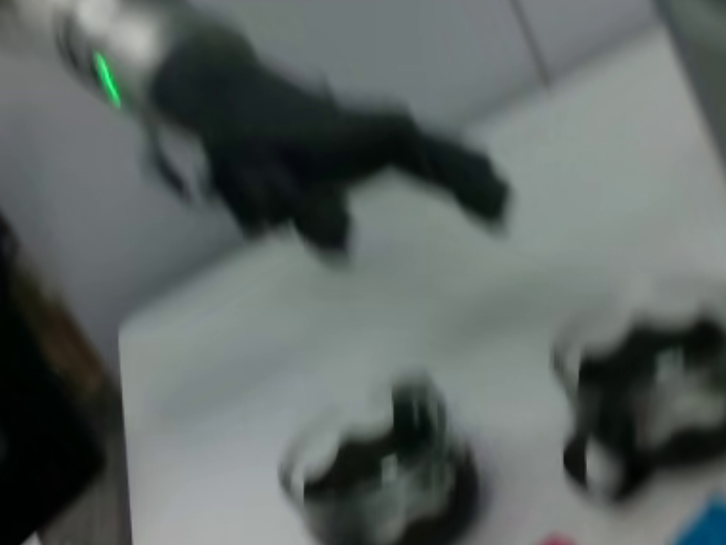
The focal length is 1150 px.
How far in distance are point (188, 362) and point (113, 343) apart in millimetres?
143

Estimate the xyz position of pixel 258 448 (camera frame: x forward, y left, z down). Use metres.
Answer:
(0.604, 0.054, 0.091)

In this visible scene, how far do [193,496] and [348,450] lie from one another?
5.20 inches

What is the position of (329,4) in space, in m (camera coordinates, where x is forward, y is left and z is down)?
(0.818, 0.024, -0.191)

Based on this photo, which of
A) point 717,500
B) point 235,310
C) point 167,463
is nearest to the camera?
point 717,500

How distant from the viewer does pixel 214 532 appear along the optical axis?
558 millimetres

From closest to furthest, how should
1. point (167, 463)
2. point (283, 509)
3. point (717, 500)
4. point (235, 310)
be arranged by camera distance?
point (717, 500) < point (283, 509) < point (167, 463) < point (235, 310)

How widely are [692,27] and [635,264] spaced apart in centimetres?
20.7

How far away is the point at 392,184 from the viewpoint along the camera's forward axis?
0.82 m

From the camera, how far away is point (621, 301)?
567 millimetres

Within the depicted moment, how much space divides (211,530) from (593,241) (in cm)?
25.2

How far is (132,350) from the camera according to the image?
780 mm

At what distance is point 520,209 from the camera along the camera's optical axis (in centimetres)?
70.3

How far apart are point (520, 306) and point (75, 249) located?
0.37 metres

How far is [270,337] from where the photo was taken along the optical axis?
2.317ft

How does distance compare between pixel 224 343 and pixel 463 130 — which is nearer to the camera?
pixel 224 343

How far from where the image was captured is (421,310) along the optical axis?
65.0 cm

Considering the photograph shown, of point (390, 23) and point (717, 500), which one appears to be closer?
point (717, 500)

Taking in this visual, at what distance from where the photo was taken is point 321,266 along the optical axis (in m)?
0.76

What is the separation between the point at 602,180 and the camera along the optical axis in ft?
2.26

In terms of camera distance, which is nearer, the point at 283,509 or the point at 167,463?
the point at 283,509

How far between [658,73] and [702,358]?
1.291 ft

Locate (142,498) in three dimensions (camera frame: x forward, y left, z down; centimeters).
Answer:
(61.4, 11.6, 11.9)
